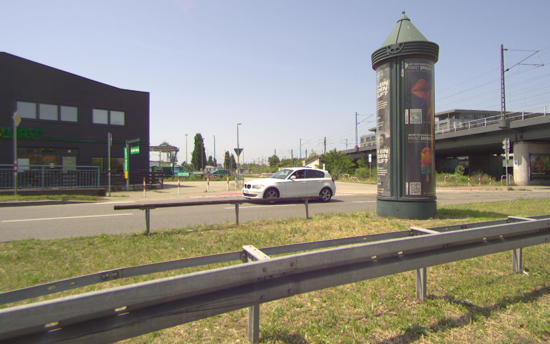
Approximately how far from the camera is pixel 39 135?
70.5 feet

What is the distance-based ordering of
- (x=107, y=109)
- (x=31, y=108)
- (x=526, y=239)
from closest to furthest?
(x=526, y=239) < (x=31, y=108) < (x=107, y=109)

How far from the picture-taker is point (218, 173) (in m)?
55.2

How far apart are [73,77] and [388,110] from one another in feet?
74.2

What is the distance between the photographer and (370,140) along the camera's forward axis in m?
72.1

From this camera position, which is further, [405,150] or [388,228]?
[405,150]

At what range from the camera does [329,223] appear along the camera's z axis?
760cm

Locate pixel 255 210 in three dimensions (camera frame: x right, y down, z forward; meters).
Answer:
(-0.60, 1.16, 10.23)

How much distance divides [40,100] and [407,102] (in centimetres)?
2328

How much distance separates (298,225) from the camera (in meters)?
7.36

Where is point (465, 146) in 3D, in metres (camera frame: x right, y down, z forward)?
(31.99, -4.06, 55.71)

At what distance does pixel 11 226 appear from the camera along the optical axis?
23.2ft

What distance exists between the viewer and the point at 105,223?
7948 millimetres

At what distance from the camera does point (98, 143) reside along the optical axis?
78.2 ft

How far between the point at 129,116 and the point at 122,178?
555 centimetres

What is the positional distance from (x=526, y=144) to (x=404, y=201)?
38.3m

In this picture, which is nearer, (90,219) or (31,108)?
(90,219)

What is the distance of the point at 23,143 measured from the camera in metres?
21.0

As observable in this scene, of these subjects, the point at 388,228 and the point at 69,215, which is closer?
the point at 388,228

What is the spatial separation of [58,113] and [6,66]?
3.82 meters

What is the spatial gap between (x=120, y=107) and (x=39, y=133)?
18.2 ft

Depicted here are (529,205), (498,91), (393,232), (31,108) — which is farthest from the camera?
(498,91)

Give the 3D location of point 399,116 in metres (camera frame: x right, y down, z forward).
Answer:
(3.21, -1.37, 8.50)
